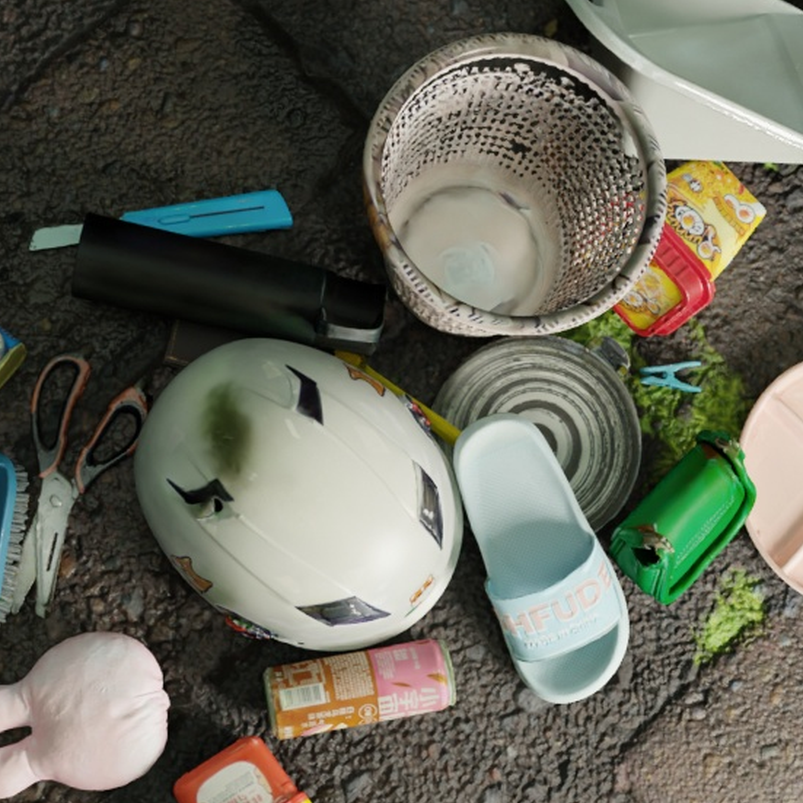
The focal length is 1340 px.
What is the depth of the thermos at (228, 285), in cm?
105.4
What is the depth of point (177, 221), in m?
1.100
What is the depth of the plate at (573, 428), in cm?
110.7
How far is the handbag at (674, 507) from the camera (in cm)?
108.5
